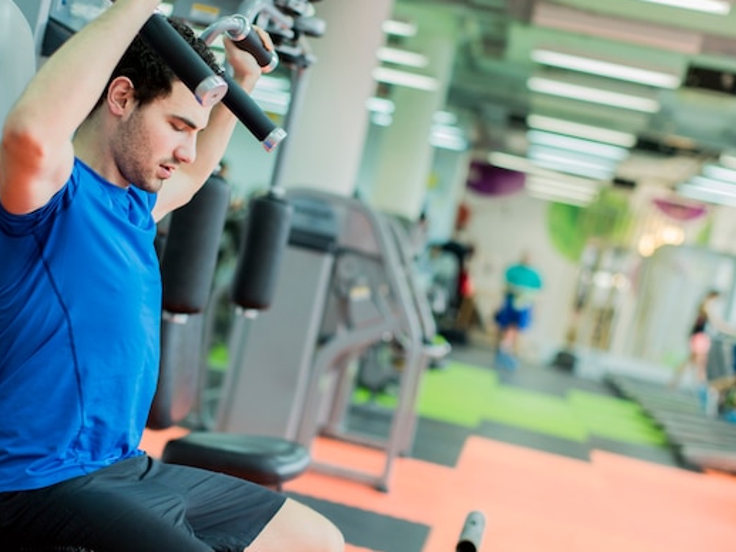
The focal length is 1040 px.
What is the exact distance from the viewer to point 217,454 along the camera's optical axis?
2.01 m

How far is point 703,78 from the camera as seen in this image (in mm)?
9595

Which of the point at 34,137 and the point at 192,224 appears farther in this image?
the point at 192,224

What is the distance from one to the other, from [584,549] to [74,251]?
3.57 metres

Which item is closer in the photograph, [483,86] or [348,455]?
[348,455]

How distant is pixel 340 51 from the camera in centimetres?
599

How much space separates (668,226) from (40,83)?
17.7 meters

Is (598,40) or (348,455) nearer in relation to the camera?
(348,455)

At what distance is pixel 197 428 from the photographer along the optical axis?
512cm

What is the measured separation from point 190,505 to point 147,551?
0.76 feet

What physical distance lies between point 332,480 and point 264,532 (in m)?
3.18

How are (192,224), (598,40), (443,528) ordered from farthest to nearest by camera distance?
1. (598,40)
2. (443,528)
3. (192,224)

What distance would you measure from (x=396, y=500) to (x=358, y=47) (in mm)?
2699

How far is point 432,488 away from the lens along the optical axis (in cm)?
506

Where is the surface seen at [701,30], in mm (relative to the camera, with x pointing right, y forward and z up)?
(3090, 9648, 2278)

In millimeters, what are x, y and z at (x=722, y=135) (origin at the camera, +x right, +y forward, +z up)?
(4796, 14079, 1897)

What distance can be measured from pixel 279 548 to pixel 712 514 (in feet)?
16.5

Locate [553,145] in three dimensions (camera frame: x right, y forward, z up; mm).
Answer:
(2793, 15694, 1966)

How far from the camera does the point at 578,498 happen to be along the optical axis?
572 centimetres

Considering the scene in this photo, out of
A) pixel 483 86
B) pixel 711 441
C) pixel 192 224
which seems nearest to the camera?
pixel 192 224

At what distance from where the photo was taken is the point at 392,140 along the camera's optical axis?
11.6m

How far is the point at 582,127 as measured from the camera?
1385 cm

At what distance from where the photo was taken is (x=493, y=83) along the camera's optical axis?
13.9 m
